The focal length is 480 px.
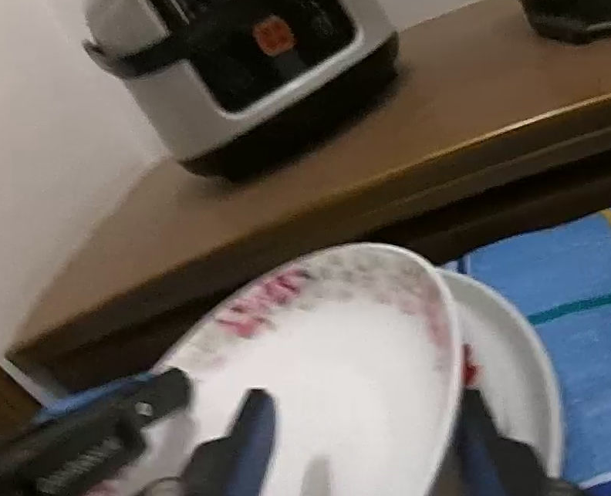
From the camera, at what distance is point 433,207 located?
233mm

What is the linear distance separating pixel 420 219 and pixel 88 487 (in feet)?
0.655

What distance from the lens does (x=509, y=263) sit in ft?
0.659

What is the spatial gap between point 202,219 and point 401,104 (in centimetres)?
16.2

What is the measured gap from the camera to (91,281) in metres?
0.395

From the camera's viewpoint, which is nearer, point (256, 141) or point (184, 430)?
point (184, 430)

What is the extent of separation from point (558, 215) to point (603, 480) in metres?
0.149

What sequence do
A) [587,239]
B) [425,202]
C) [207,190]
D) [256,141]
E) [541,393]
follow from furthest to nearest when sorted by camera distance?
[207,190]
[256,141]
[425,202]
[587,239]
[541,393]

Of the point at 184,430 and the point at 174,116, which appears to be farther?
the point at 174,116

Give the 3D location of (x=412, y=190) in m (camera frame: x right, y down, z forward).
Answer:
(0.053, -0.029, 0.232)

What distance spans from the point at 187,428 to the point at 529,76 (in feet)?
0.860

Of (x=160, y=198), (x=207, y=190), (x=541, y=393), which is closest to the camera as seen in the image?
(x=541, y=393)

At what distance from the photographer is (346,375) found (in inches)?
6.73

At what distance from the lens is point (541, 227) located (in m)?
0.224

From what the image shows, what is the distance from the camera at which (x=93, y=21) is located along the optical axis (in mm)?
293

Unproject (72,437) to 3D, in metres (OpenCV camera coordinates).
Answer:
(-0.068, 0.052, 0.115)

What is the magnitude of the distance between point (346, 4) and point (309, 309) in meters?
0.214

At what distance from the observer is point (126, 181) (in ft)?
2.187

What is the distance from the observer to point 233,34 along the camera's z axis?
273mm

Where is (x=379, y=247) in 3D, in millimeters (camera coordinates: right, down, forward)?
(27, 0, 173)

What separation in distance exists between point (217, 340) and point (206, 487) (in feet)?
0.454

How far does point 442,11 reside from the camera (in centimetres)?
52.1

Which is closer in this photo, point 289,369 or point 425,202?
point 289,369
